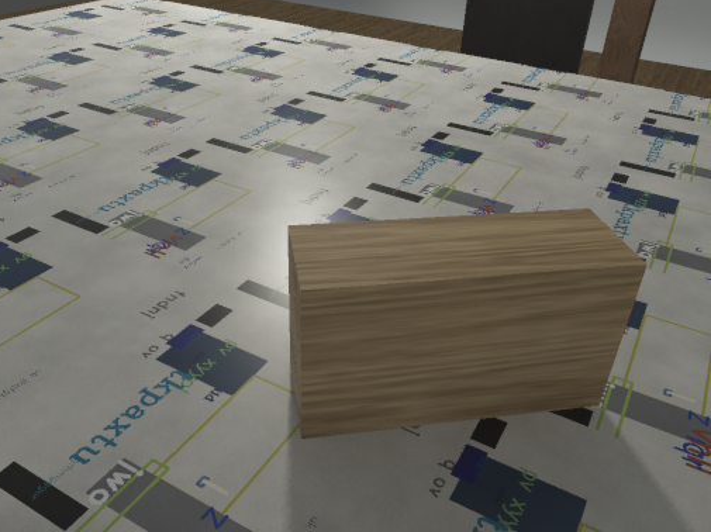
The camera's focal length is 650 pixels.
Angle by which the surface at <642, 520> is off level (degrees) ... 0
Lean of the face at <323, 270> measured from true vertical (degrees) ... 90
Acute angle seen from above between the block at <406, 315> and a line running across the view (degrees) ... 11
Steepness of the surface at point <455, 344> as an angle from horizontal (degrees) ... 90
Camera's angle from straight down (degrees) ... 57
